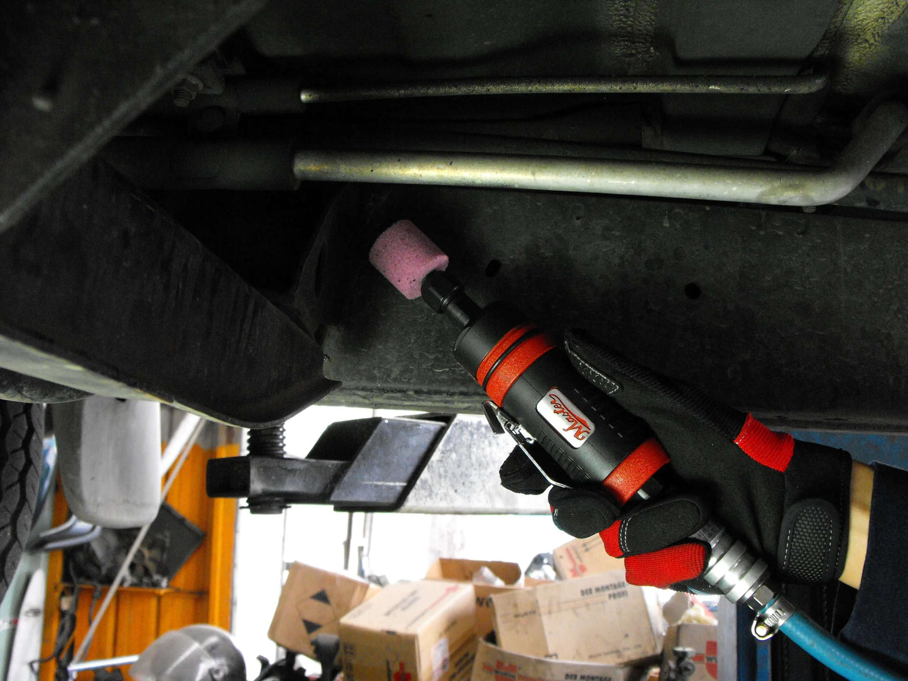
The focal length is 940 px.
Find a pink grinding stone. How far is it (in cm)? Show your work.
Position in the image: (406, 257)
Edges: (381, 232), (425, 276)
Span in pixels = √((425 - 381)² + (276 - 232)²) = 62 px
Physical span ≈ 3.6 cm
Distance = focal length × physical span / span in pixels = 940 × 3.6 / 62 = 54.6 cm
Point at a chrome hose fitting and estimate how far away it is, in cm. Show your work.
Position in the image: (744, 579)
Edges: (703, 527), (779, 627)
Span in pixels = √((779 - 703)² + (627 - 527)²) = 126 px
Physical span ≈ 6.8 cm
Distance = focal length × physical span / span in pixels = 940 × 6.8 / 126 = 50.7 cm
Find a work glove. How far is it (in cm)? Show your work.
Position in the image: (707, 484)
Edges: (516, 448), (846, 530)
Span in pixels = √((846 - 516)² + (530 - 448)²) = 340 px
Physical span ≈ 18.8 cm
Distance = focal length × physical span / span in pixels = 940 × 18.8 / 340 = 52.0 cm
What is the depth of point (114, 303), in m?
0.380
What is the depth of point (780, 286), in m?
0.591
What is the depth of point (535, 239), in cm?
59.3
